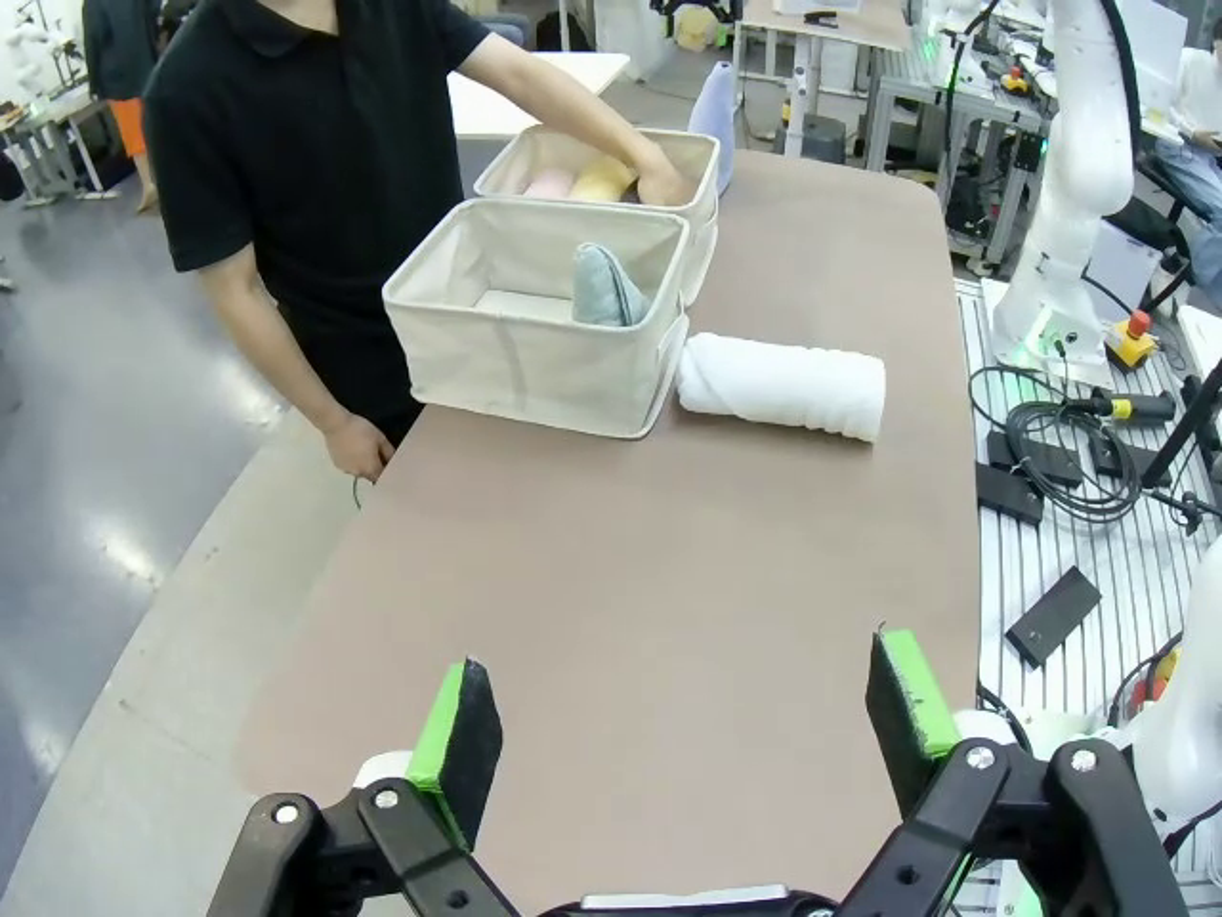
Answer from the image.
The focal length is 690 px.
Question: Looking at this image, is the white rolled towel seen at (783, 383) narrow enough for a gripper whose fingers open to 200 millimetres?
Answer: yes

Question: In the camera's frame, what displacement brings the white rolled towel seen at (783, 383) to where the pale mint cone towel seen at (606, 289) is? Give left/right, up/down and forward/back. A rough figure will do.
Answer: 173 millimetres left; 75 millimetres up; 60 millimetres back

